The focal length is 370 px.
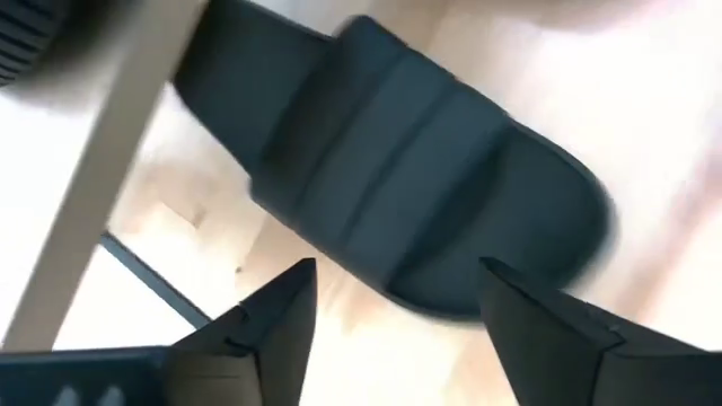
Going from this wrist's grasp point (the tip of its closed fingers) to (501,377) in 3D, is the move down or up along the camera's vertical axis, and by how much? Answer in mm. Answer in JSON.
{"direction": "down", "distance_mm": 63}

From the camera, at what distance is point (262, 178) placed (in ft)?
0.661

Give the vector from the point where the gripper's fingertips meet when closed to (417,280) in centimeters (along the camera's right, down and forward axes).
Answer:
(1.6, 1.6, 6.6)

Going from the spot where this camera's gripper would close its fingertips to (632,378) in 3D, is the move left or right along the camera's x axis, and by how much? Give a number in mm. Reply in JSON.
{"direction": "right", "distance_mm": 29}

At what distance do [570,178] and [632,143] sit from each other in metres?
0.031

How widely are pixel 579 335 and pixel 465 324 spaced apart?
12.3cm

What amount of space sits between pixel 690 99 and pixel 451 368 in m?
0.163

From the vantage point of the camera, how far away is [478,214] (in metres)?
0.172

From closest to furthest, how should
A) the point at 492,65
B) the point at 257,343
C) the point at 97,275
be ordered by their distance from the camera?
the point at 257,343, the point at 492,65, the point at 97,275

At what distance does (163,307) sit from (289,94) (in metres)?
0.178

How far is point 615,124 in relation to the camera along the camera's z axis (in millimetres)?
166

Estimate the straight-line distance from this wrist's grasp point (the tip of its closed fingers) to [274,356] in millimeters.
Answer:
50

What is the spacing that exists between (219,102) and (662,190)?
235mm

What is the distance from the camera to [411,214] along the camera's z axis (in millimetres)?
169

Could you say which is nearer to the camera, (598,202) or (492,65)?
(598,202)

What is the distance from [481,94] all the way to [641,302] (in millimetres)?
116

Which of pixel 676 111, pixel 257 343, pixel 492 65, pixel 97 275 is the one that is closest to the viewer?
pixel 257 343

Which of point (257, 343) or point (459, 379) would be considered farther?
point (459, 379)

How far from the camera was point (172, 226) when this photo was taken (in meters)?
0.262

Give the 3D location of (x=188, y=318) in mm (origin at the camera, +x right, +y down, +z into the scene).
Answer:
(-120, 76, 249)

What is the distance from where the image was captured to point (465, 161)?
0.163 meters

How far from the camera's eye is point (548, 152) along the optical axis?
169mm

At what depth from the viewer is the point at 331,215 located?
0.182 metres

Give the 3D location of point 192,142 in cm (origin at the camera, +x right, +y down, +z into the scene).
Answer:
(-12.4, -4.6, 26.2)

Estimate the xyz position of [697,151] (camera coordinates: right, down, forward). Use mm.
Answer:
(142, -24, 154)

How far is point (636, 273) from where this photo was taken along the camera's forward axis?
0.158m
